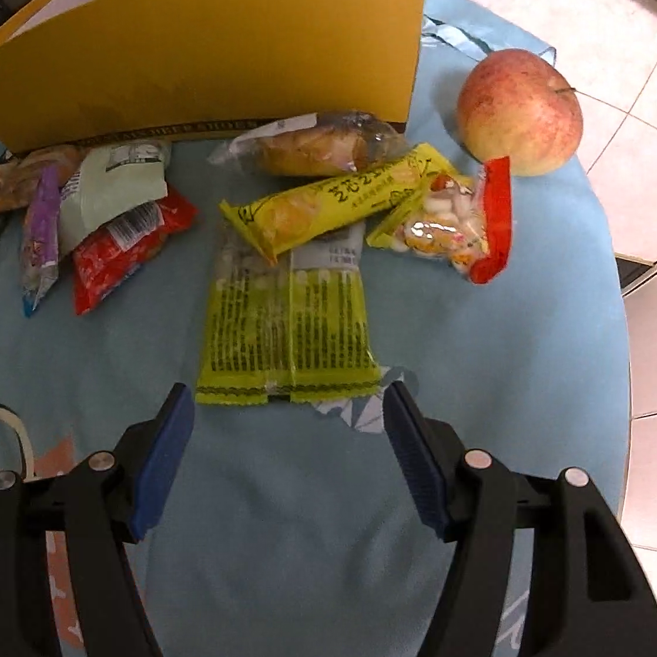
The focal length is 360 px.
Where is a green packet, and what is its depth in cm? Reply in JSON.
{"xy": [287, 328], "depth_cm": 15.3}
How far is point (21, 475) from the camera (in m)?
0.149
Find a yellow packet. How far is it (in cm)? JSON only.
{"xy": [280, 221], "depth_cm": 14.4}
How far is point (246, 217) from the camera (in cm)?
14.7
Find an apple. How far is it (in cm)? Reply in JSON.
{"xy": [518, 110], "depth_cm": 14.0}
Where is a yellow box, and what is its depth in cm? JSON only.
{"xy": [234, 25], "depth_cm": 13.8}
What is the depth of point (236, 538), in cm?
13.5
